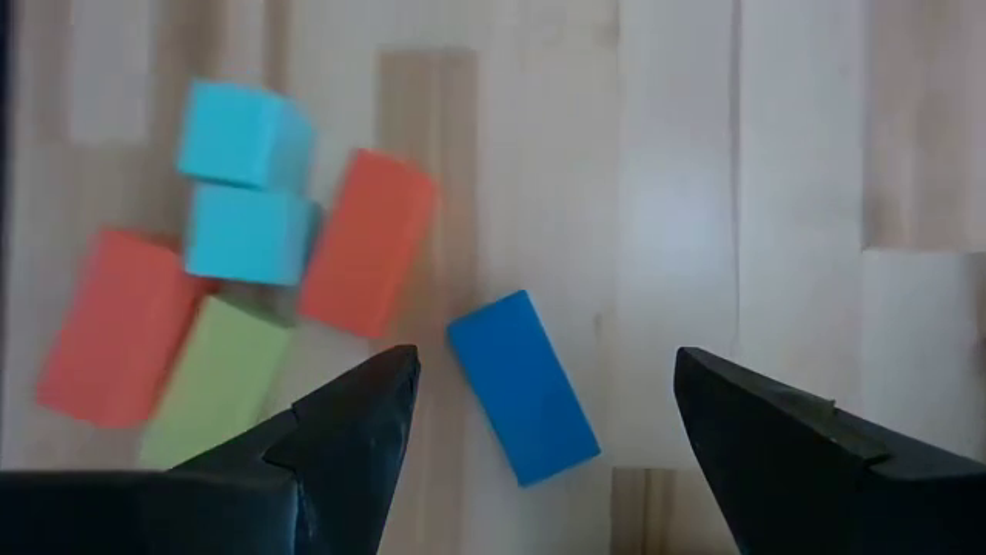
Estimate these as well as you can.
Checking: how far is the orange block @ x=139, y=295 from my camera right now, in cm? The camera is 15.5 cm from the orange block @ x=139, y=295.
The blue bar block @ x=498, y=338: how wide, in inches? My estimate is 1.2 in.
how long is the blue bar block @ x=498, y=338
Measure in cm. Roughly 6.0 cm at its longest.
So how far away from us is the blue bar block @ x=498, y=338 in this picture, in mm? Close to 167 mm.
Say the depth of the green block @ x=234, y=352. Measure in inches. About 6.6 in from the camera.
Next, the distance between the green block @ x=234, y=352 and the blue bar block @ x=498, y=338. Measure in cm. Around 8.9 cm, point to point.
